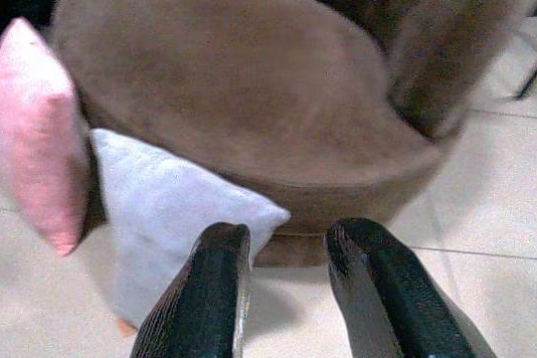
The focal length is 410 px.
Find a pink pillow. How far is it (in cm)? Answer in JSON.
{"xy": [39, 144], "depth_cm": 66.7}
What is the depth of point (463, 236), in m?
0.985
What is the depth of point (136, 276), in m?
0.580
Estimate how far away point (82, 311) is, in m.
0.790
